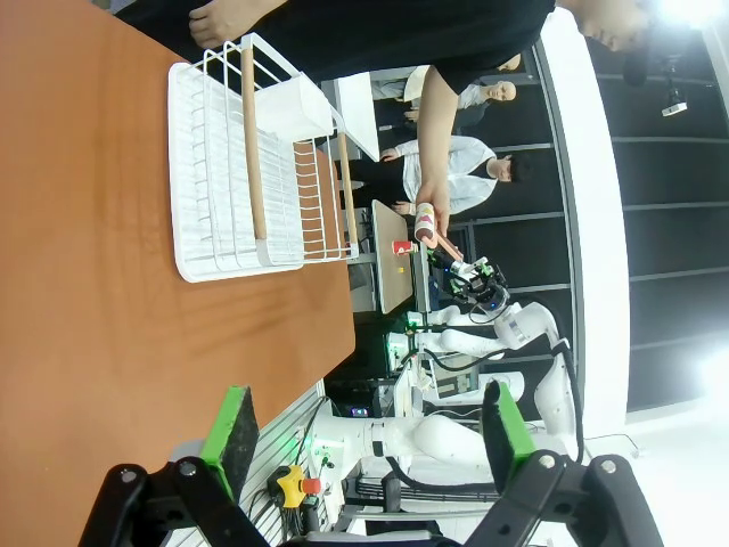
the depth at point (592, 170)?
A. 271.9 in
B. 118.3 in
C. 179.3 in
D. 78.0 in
B

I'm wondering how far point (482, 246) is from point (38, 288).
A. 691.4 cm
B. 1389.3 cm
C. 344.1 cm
C

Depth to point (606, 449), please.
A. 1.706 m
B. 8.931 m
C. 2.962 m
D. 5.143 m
C

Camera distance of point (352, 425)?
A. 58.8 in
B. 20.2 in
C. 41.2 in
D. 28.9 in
C

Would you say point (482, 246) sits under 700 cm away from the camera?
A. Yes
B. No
A

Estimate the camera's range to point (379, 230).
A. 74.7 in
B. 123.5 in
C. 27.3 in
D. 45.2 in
A

